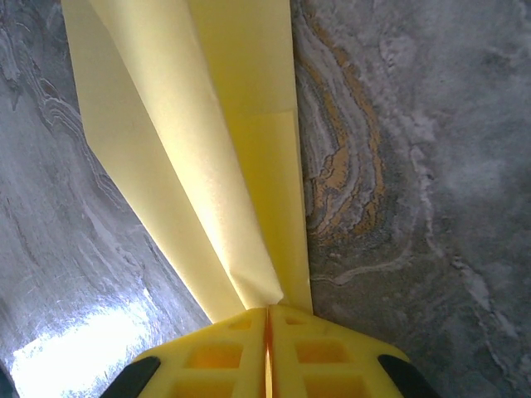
required fingertip move to reach the paper at (185, 84):
left by 0.9 inches, up by 2.5 inches, forward by 0.8 inches
